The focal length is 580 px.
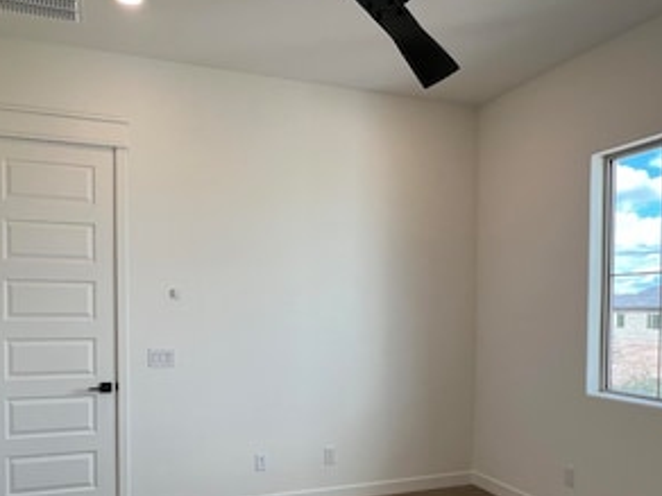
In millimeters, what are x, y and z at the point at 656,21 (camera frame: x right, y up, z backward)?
(1698, 1148, -3295)

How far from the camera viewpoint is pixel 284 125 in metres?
4.12

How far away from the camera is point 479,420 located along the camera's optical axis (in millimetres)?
4414

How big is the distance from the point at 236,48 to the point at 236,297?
1528 millimetres

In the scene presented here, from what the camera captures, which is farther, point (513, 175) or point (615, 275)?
point (513, 175)

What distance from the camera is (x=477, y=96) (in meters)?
4.50

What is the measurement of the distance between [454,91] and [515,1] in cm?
124

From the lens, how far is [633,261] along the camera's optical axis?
3.46 m

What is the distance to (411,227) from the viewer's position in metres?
4.43

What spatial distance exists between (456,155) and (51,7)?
285cm

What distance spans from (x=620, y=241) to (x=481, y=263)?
1151mm

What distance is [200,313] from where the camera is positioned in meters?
3.79

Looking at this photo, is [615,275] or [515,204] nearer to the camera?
[615,275]

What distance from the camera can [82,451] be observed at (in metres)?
3.42

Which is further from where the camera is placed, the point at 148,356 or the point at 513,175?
the point at 513,175

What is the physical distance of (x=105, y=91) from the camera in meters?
3.71

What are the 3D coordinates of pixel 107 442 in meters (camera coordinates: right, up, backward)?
(-1.40, -1.23, -3.48)

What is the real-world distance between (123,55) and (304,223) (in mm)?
1524

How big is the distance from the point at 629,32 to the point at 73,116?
320cm

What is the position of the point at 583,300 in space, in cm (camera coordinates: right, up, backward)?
(154, -34, -358)

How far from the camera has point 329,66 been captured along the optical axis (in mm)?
3970
